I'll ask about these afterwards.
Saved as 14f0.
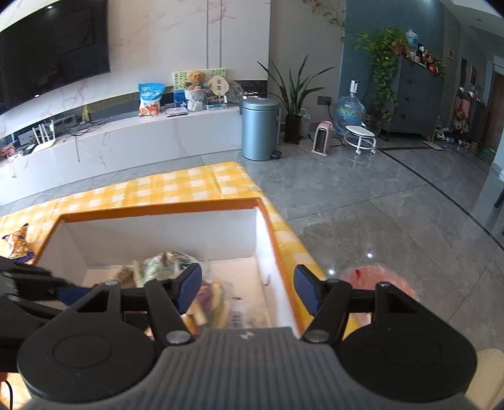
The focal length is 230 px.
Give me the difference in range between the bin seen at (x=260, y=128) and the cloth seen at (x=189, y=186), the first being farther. approx. 89.2cm
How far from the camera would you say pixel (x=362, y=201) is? approx. 119.9cm
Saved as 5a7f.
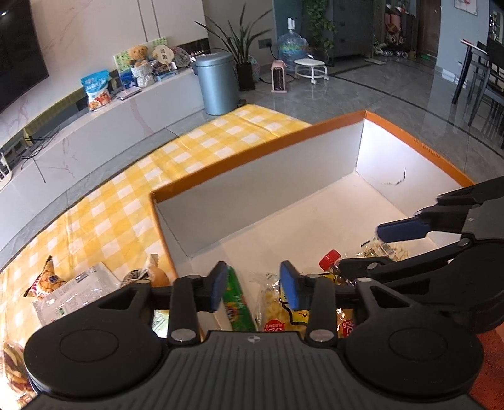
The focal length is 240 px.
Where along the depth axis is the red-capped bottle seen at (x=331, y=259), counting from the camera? approx. 20.2cm
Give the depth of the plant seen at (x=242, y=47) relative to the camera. approx. 144.5cm
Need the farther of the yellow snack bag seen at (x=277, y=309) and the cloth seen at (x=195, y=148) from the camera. the cloth
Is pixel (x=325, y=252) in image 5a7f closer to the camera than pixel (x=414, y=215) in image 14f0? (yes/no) yes
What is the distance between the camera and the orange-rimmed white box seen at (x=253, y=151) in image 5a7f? approx. 22.6cm
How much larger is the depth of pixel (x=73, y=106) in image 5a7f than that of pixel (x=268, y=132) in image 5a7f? approx. 61.6cm
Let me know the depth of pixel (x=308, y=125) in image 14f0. approx. 185.7cm
